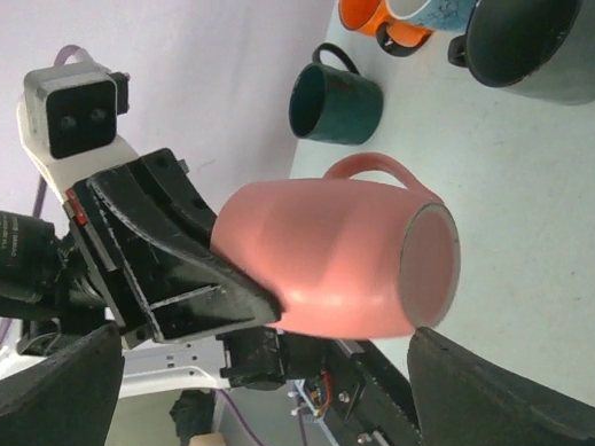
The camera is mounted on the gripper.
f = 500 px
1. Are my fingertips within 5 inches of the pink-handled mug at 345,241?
yes
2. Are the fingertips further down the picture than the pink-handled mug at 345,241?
yes
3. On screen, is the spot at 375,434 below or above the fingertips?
below
